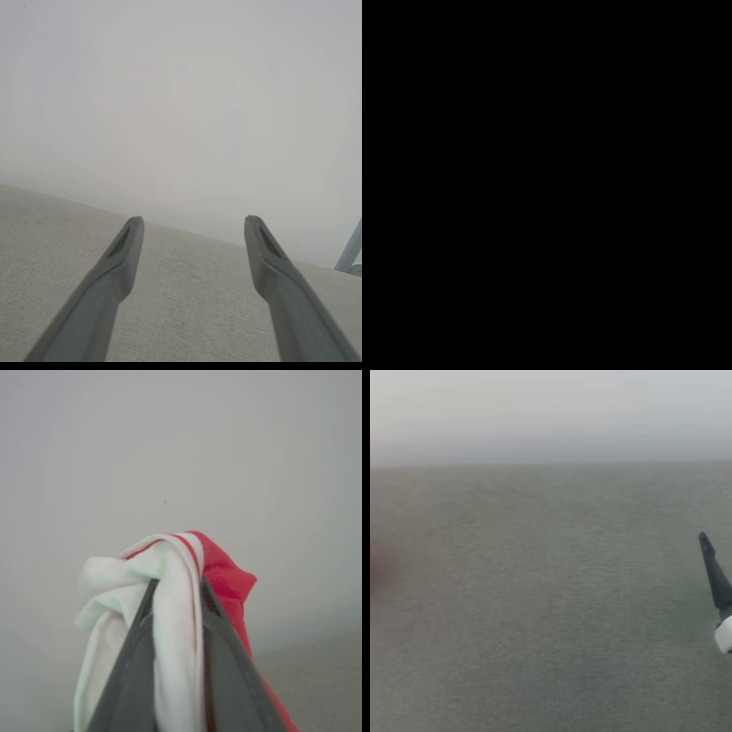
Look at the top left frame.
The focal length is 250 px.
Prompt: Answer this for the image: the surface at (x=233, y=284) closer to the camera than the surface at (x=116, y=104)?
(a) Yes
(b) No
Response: a

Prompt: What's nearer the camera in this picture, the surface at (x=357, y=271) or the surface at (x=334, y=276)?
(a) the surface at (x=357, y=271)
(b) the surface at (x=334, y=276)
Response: b

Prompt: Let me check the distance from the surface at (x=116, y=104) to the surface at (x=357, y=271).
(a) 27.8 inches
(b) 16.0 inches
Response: a

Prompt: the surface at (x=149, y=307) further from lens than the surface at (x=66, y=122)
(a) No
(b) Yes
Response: a

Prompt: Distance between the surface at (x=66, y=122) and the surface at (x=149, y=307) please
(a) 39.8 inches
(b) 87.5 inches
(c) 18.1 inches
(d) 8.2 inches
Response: c

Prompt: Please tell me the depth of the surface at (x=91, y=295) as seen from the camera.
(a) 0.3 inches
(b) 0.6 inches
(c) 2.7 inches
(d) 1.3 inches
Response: c

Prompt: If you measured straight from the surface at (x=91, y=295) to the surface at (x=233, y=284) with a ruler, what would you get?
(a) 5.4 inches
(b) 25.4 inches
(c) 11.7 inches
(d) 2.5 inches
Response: c

